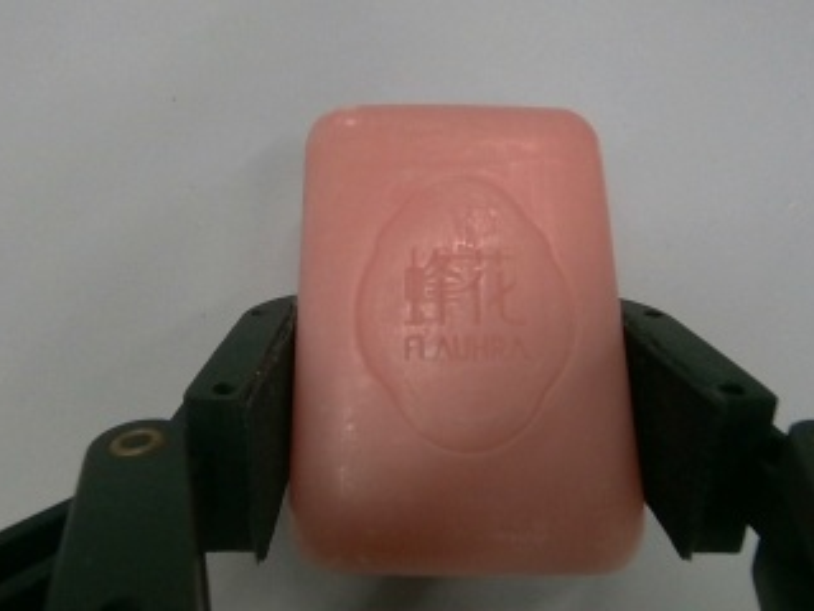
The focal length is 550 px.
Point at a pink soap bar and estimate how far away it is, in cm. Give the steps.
Pixel: (464, 469)
Edge pixels: (466, 108), (466, 574)
Size in the image = 574 − 108 = 466 px
True size ≈ 6.5 cm
Distance = focal length × true size / size in the image = 550 × 6.5 / 466 = 7.7 cm
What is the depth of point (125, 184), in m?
0.118
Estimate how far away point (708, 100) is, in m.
0.128
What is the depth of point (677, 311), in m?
0.113
